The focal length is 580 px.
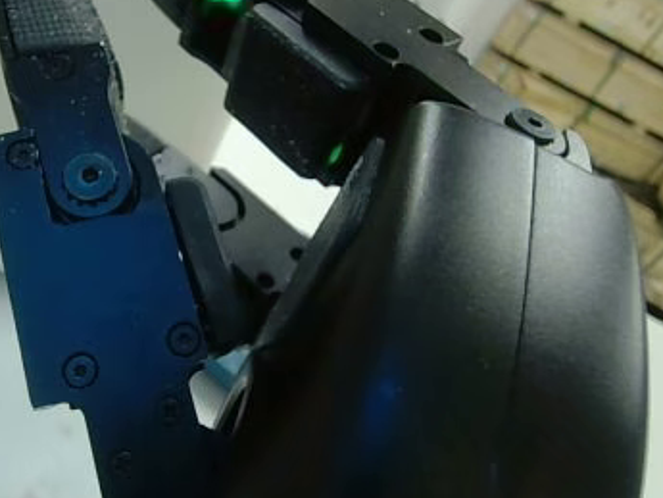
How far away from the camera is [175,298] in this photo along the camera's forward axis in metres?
0.070

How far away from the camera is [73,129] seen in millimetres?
68

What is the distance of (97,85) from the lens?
0.069m

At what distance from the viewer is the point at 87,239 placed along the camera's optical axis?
2.68 inches

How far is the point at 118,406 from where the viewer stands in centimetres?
6.7

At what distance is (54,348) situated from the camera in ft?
0.217

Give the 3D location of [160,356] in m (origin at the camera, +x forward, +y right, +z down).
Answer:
(0.069, -0.021, 0.013)

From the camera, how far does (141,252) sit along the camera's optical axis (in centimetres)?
6.9

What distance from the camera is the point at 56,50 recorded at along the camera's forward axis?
0.069 m

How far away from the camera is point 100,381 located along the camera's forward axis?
0.220 feet
